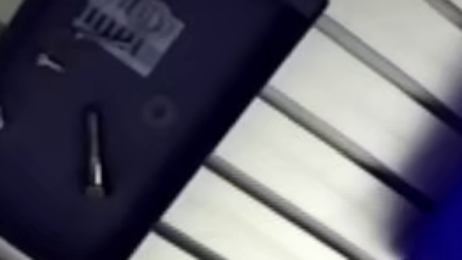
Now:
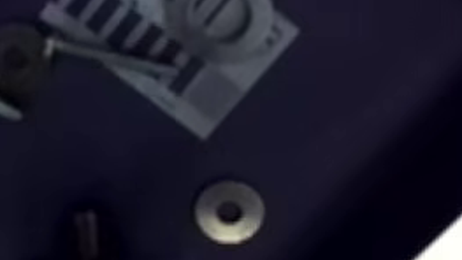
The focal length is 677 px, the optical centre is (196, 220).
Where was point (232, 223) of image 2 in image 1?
[160, 117]
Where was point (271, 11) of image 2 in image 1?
[171, 16]
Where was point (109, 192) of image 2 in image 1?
[103, 105]
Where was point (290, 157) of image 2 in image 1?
[185, 83]
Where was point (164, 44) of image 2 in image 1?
[127, 34]
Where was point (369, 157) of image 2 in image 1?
[222, 81]
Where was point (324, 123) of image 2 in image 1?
[199, 66]
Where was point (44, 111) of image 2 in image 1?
[73, 67]
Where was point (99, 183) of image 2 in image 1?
[98, 101]
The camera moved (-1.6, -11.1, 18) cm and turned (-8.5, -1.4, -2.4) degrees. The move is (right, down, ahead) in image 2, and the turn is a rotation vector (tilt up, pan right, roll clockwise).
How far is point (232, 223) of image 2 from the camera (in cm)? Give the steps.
Match in image 1: (160, 117)
Lens distortion: small
With the camera's turn undone = (160, 117) rotated by (8.5, 1.4, 2.4) degrees = (182, 10)
Parallax in y = 10 − 223 = -213 px
Pixels from centre = 10 − 220 = -210 px
Depth = (focal length × move down − pixels from centre × move ahead) / parallax = (677 × (-11.1) − (-210) × 18) / (-213) = (-7514.7 − (-3780)) / (-213) = -3734.7 / (-213) = 17.5 cm
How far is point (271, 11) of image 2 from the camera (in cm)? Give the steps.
Match in image 1: (171, 16)
Lens distortion: too large to triangulate
Depth ≈ 14.7 cm
